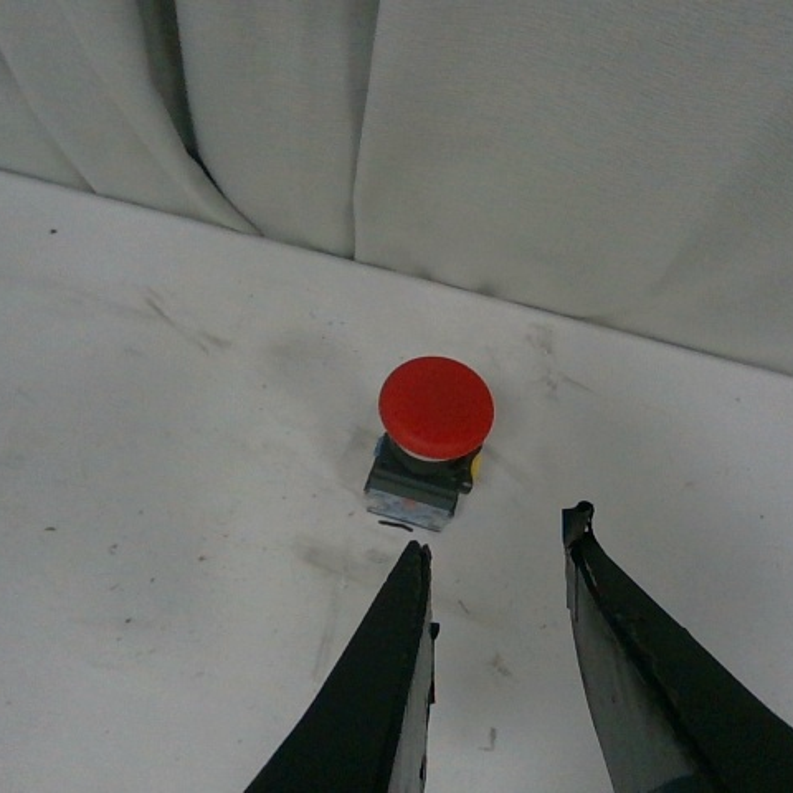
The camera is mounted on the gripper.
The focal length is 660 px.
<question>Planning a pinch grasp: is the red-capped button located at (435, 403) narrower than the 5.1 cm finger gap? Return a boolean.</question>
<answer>true</answer>
